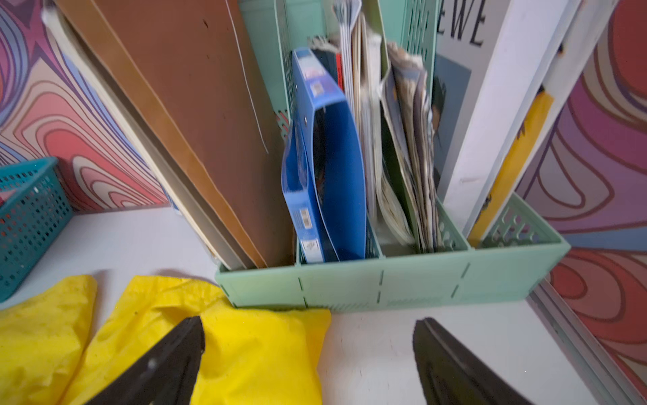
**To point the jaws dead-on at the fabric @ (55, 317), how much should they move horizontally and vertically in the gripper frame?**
left 32.3cm, down 15.4cm

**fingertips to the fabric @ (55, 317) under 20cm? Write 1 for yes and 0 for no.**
0

